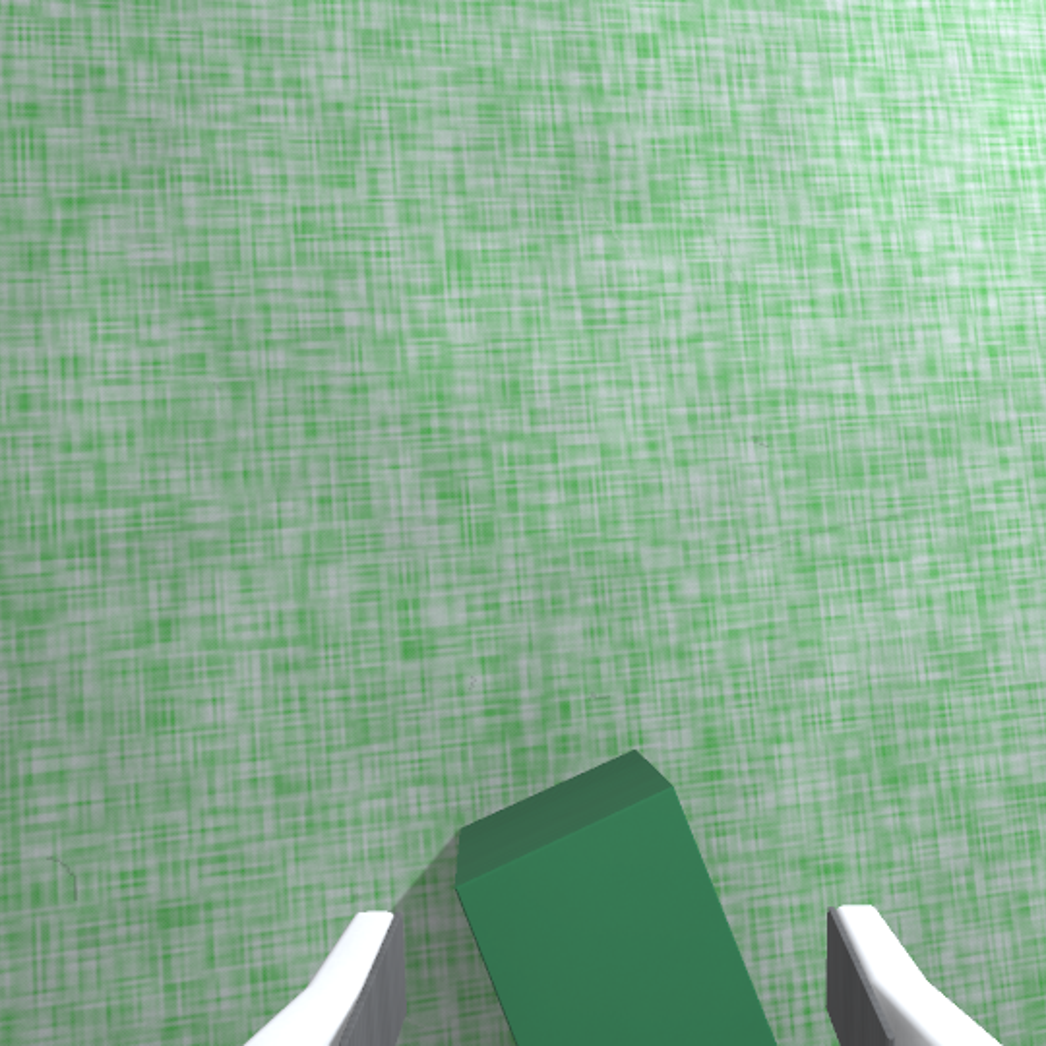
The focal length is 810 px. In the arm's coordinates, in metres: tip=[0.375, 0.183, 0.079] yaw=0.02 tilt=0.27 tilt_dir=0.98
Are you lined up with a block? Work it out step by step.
Block: at (605, 919)
Going straight down, the gripper lands at: (591, 894)
Error right in the picture ≈ 0.003 m
Error up in the picture ≈ -0.005 m
Picture right, in the arm's axes = (cos(yaw), sin(yaw)) = (cos(0.02), sin(0.02)) = (1.000, 0.020)
Picture up, in the arm's axes = (-sin(yaw), cos(yaw)) = (-0.020, 1.000)
Move = error right · picture right + error up · picture up = 0.003 · (1.000, 0.020) + (-0.005) · (-0.020, 1.000) = (0.003, -0.005) m
New position = tip + move = (0.375, 0.183) + (0.003, -0.005) = (0.378, 0.178) m
Distance to move = √(0.003² + (-0.005)²) = 0.006 m
Lined up (within 0.02 m)? 0.006 < 0.02, so yes
